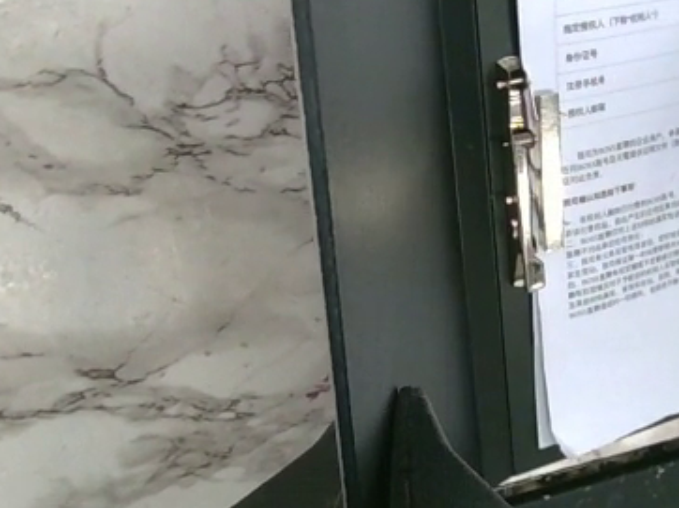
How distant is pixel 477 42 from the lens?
291mm

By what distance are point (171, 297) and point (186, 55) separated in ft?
0.291

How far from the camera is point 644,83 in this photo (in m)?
0.314

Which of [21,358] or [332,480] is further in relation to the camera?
[21,358]

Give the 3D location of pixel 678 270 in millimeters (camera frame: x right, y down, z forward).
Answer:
(168, 8, 349)

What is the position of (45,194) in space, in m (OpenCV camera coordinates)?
(-0.100, -0.020, 0.268)

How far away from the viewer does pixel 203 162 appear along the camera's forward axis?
27.9cm

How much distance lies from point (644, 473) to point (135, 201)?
300mm

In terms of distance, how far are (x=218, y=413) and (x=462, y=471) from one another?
8.92 inches

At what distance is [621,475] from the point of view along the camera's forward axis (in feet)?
1.248

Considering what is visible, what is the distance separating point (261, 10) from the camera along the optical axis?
0.270 m

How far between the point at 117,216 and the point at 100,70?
0.050 metres

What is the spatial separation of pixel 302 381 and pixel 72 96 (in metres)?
0.140

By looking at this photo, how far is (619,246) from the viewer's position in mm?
335

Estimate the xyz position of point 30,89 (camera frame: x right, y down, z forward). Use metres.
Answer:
(-0.100, -0.054, 0.258)

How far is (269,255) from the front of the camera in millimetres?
295

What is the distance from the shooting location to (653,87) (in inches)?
12.44

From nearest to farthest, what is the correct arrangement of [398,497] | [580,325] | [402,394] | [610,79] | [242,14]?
[398,497] → [402,394] → [242,14] → [610,79] → [580,325]

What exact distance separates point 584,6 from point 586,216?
8.9 centimetres

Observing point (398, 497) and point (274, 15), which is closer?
point (398, 497)

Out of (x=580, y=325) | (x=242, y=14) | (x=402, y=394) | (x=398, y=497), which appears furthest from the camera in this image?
(x=580, y=325)

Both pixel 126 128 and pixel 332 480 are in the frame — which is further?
pixel 126 128

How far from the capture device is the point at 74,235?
0.900 feet
